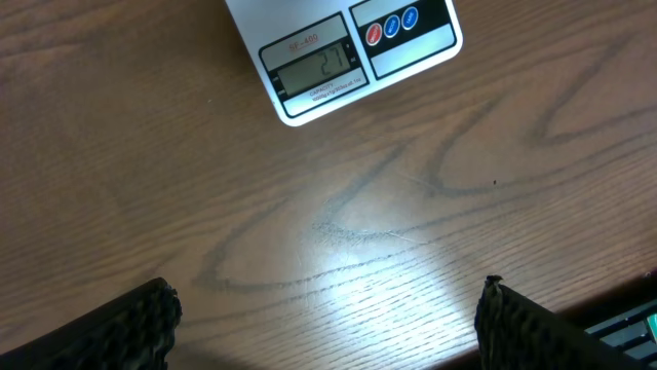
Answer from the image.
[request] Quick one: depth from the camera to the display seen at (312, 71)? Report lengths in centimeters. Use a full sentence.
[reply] Relative to the camera, the display seen at (312, 71) sits at a depth of 24.9 centimetres.
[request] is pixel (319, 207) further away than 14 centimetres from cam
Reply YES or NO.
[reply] YES
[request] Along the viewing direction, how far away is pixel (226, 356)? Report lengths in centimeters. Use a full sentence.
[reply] The distance from the camera to pixel (226, 356) is 29.4 centimetres.
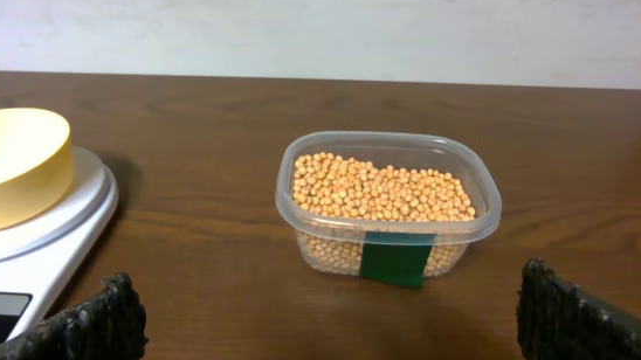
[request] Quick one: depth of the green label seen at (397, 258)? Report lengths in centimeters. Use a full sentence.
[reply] Relative to the camera, the green label seen at (397, 258) sits at a depth of 27.0 centimetres.
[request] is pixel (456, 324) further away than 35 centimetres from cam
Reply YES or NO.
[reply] NO
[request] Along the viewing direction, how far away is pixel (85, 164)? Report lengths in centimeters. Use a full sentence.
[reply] The distance from the camera to pixel (85, 164) is 34.2 centimetres.
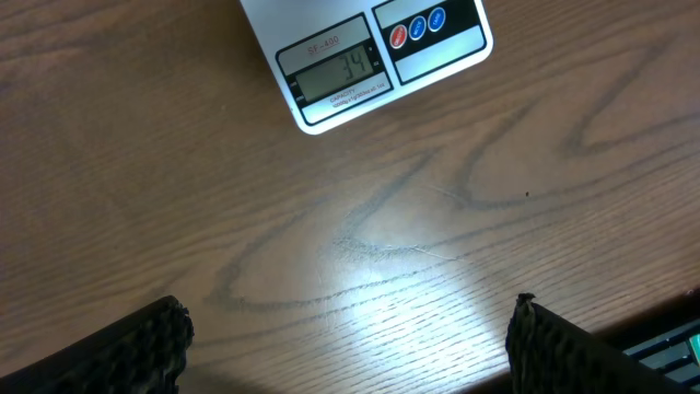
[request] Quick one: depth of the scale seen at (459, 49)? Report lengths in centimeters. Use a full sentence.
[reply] Relative to the camera, the scale seen at (459, 49) sits at a depth of 24.8 centimetres.
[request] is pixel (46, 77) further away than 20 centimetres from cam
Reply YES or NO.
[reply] YES
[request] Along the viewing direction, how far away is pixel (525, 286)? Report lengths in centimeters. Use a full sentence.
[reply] The distance from the camera to pixel (525, 286) is 28.6 centimetres.
